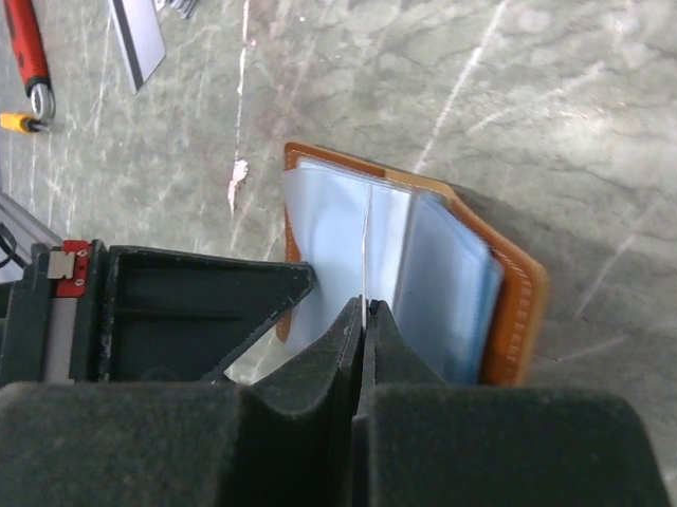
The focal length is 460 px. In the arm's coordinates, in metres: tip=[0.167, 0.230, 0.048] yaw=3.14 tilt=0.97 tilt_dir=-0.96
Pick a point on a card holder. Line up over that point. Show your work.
Card holder: pixel (518, 311)
Where the gripper would land: (401, 299)
Error right in the image ≈ 0.047 m
Error up in the image ≈ 0.005 m, after correcting for the viewing angle (in raw pixels, the point is below the landing spot)
Image right, in the arm's axes = (cos(yaw), sin(yaw)) = (cos(3.14), sin(3.14)) = (-1.000, 0.002)
Image up, in the arm's axes = (-sin(yaw), cos(yaw)) = (-0.002, -1.000)
Move = error right · image right + error up · image up = 0.047 · (-1.000, 0.002) + 0.005 · (-0.002, -1.000) = (-0.047, -0.005) m
Goal = tip + move = (0.167, 0.230) + (-0.047, -0.005) = (0.120, 0.225) m
Length of the move = √((-0.047)² + (-0.005)²) = 0.047 m
Lined up to begin with (within 0.02 m)? 0.047 ≥ 0.02, so no
